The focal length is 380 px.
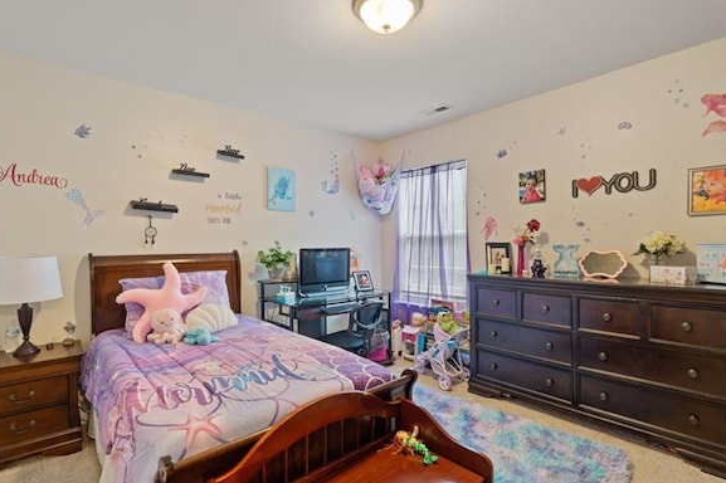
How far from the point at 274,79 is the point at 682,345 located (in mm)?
3203

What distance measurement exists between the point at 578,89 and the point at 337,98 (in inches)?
76.1

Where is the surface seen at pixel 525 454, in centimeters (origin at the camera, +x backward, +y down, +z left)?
(-220, 127, -97)

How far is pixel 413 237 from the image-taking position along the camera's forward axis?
427cm

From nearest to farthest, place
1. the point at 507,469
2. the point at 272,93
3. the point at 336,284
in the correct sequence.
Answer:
the point at 507,469 → the point at 272,93 → the point at 336,284

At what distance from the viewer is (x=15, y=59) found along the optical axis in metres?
2.52

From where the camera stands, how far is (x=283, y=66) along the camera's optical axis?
8.69 ft

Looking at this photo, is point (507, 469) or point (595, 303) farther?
point (595, 303)

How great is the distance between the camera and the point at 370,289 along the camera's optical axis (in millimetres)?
4106

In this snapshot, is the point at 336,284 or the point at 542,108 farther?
the point at 336,284

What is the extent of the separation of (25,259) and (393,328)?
124 inches

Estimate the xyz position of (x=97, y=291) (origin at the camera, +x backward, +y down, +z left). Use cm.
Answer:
(-273, 36, 191)

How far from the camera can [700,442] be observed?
2064mm

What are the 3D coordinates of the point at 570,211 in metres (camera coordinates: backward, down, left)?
(-3.01, -0.24, -1.68)

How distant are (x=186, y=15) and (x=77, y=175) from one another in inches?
58.3

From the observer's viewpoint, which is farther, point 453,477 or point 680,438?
point 680,438

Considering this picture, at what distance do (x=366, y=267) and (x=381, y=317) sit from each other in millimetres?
755

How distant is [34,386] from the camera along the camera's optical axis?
88.2 inches

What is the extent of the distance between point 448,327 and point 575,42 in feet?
8.16

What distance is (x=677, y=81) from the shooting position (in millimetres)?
2492

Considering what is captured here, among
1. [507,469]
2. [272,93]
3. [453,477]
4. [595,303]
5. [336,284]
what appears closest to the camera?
[453,477]

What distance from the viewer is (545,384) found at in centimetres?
273

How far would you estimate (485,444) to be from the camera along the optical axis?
2.32m
